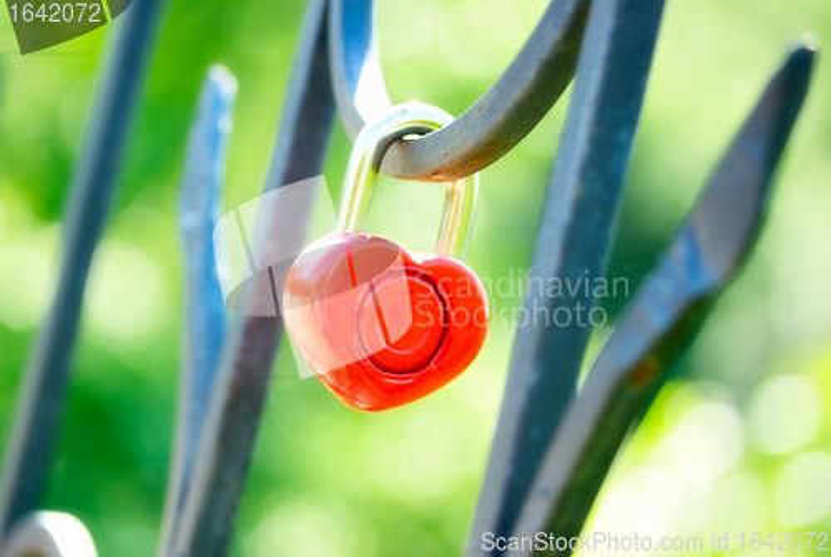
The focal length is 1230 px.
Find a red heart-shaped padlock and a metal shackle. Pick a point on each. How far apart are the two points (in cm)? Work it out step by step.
Red heart-shaped padlock: at (383, 318), depth ≈ 24.5 cm
Metal shackle: at (371, 167), depth ≈ 27.1 cm
Difference in the image plane ≈ 3.3 cm
Depth difference = 27.1 - 24.5 = 2.6 cm
Distance = √(difference in the image plane² + depth difference²) = √(3.3² + 2.6²) = 4.2 cm
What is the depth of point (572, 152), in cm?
23.2
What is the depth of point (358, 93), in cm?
29.2
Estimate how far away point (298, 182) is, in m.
0.330
